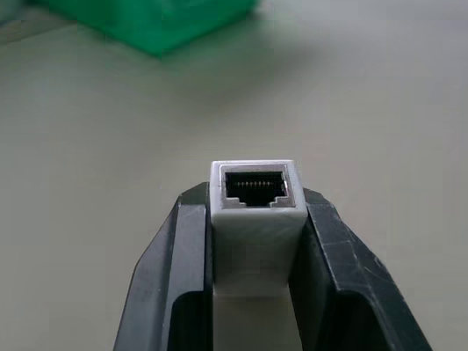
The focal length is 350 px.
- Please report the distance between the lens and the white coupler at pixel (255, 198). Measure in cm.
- Roughly 8.3 centimeters
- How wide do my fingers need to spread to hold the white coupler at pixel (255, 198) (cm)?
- Roughly 1.9 centimeters
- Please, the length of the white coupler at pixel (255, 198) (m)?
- Roughly 0.035 meters
